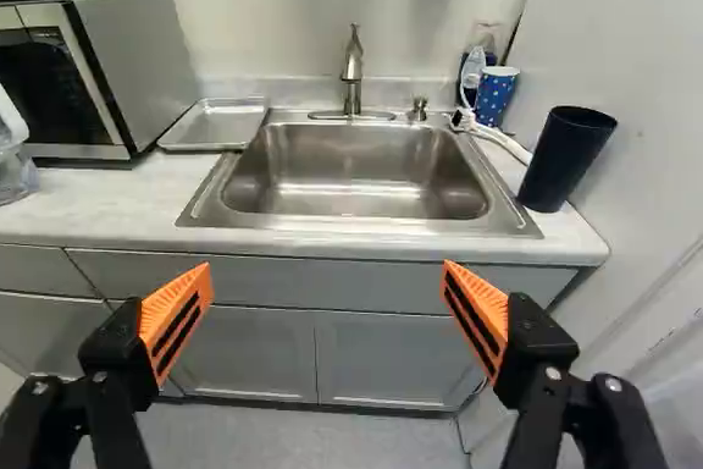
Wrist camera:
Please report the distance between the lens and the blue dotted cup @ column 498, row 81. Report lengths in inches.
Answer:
Estimated at 28.1 in.
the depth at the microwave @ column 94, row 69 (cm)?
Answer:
It's roughly 53.0 cm from the lens.
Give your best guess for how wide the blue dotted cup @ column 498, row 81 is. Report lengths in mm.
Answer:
Around 82 mm, I'd say.
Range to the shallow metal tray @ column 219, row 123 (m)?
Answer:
Depth: 0.837 m.
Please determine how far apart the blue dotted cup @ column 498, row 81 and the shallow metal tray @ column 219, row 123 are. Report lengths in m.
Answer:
Roughly 0.748 m.
